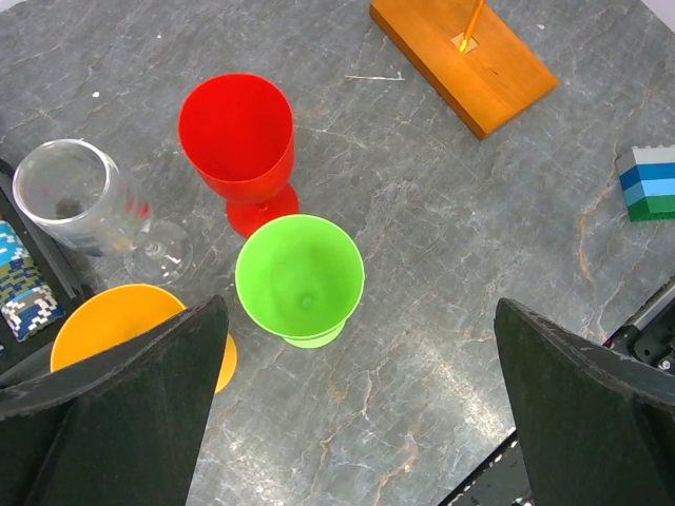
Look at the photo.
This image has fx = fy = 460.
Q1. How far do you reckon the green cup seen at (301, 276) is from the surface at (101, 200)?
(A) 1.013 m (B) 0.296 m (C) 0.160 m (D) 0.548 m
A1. (C) 0.160 m

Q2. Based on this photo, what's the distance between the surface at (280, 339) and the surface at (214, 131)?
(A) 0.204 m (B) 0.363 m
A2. (A) 0.204 m

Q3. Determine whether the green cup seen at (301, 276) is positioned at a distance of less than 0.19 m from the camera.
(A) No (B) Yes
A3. (A) No

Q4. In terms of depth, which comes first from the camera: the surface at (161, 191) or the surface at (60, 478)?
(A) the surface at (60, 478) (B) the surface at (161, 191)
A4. (A) the surface at (60, 478)

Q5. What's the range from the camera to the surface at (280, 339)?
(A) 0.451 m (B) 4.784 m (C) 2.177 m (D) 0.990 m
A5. (A) 0.451 m

